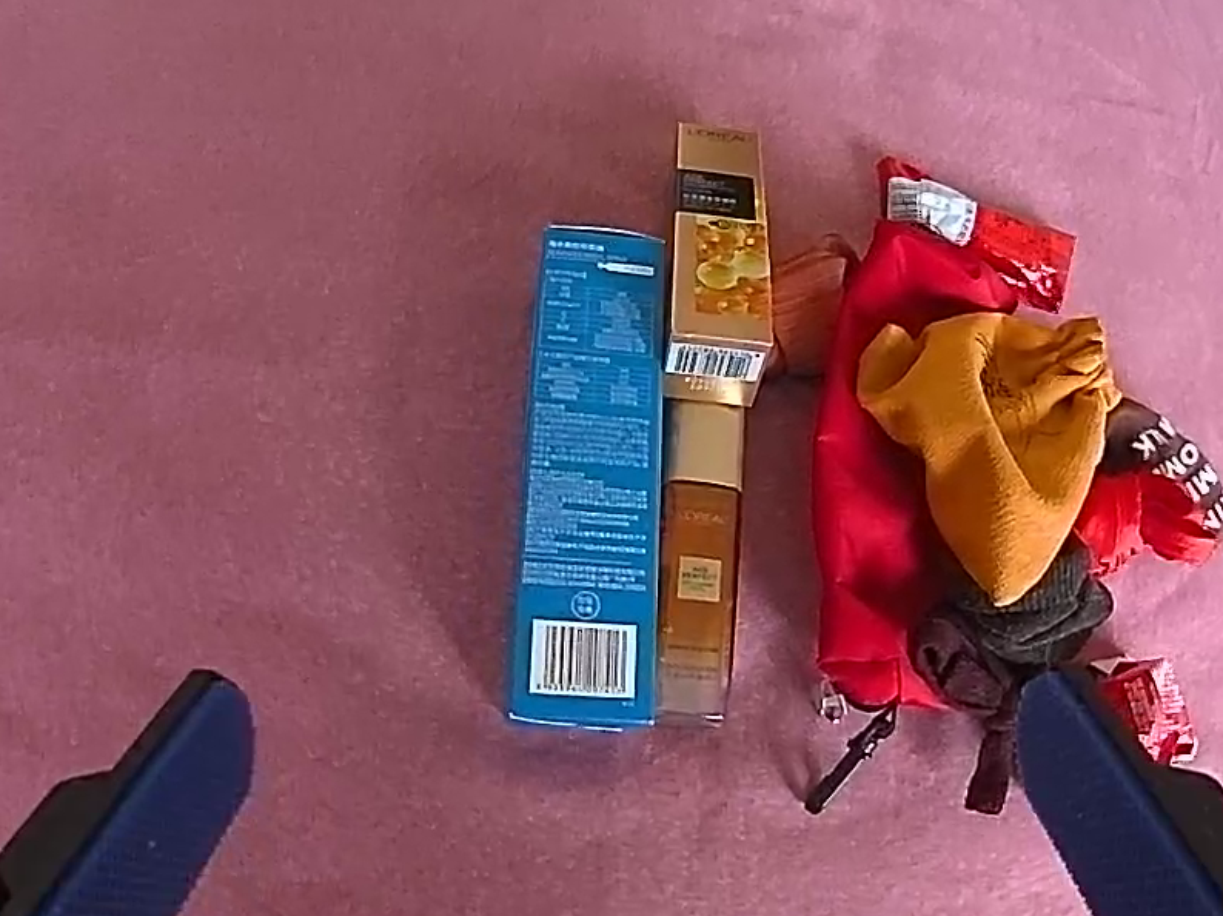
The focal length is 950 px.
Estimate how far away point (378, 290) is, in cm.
36.3
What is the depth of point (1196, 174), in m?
0.495
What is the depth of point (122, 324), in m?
0.337
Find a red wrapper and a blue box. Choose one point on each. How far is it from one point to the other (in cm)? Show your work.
Red wrapper: pixel (1035, 256), depth: about 40.8 cm
Blue box: pixel (592, 491), depth: about 30.4 cm
Gap across the image: about 22.2 cm
Depth gap = 40.8 - 30.4 = 10.4 cm
Total distance = sqrt(gap across the image^2 + depth gap^2) = sqrt(22.2^2 + 10.4^2) = 24.5 cm
